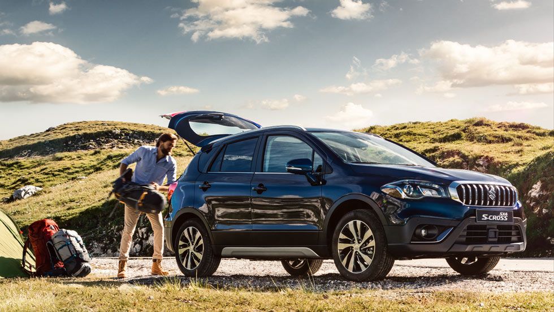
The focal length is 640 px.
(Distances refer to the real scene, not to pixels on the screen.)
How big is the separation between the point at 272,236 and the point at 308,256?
24.7 inches

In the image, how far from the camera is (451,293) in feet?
23.3

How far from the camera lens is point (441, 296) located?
269 inches

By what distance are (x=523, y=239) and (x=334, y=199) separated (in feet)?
8.27

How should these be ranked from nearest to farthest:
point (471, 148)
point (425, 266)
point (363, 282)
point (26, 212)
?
point (363, 282)
point (425, 266)
point (471, 148)
point (26, 212)

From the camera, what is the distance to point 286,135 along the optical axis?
29.2 feet

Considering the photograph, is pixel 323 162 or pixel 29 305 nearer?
pixel 29 305

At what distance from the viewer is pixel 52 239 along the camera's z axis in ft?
36.2

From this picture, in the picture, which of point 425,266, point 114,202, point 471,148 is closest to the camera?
point 425,266

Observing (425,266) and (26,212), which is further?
(26,212)

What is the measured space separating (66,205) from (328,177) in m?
37.0

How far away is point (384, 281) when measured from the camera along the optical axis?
7.92 m

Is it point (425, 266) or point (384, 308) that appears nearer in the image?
point (384, 308)

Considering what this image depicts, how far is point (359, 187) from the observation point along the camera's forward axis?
770 cm

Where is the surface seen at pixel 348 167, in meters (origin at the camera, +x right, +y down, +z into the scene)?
(0.90, 0.15, 7.98)

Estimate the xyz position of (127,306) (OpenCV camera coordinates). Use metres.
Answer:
(-1.55, 1.56, 6.59)

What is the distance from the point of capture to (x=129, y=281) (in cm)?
954

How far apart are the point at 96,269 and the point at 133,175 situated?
348 cm

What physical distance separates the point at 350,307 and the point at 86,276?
6.37 m

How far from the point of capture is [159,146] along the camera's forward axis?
10016mm

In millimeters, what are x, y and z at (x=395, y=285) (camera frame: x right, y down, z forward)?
(1448, 1576, 7781)

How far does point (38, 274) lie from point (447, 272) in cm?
689

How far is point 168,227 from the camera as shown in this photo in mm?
10211
